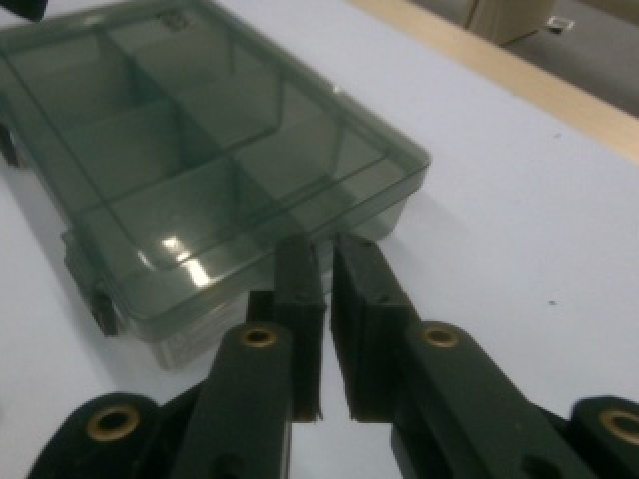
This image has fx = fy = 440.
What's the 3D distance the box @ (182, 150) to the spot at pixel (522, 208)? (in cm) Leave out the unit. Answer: 18.1
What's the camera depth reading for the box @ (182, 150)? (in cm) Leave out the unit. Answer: 21.4
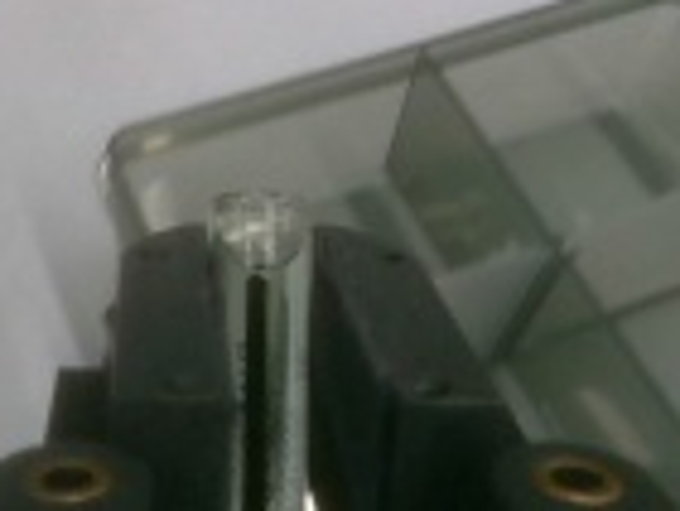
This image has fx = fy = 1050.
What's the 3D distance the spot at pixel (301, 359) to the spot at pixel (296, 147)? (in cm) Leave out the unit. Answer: 11.6
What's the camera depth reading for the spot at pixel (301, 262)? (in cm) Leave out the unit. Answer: 9.3
